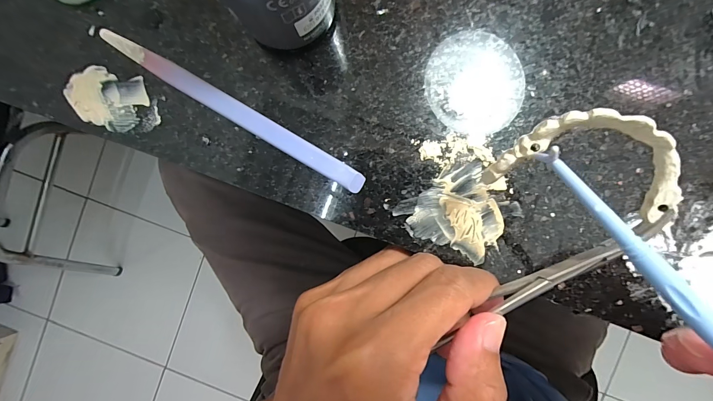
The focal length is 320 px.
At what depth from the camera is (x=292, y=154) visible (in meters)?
0.146

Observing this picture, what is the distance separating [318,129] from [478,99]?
74mm

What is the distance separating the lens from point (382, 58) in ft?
0.477

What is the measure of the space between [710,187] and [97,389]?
168.7cm

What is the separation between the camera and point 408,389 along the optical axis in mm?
100

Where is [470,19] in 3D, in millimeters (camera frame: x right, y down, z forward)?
(51, -82, 143)

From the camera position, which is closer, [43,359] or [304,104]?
[304,104]

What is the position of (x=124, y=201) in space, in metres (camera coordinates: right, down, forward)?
(-0.696, 0.002, 0.948)

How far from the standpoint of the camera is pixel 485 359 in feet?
0.355

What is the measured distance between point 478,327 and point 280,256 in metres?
0.367

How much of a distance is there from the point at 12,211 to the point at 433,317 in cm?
86.5

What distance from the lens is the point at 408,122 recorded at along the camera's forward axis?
14.6cm

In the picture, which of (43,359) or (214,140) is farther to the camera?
(43,359)

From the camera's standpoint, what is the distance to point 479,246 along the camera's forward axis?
14.5cm

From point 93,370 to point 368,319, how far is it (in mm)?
1523

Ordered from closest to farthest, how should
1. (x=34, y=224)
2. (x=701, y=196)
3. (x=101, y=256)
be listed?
(x=701, y=196), (x=34, y=224), (x=101, y=256)

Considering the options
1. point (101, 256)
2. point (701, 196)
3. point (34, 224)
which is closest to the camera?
point (701, 196)

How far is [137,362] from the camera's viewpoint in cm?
129.5

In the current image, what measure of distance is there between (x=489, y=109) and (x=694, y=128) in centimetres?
8.8

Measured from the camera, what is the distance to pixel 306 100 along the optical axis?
0.148 metres

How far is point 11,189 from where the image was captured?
594 mm

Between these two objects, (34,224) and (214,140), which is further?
(34,224)

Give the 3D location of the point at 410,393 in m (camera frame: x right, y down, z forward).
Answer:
(0.017, 0.061, 0.100)
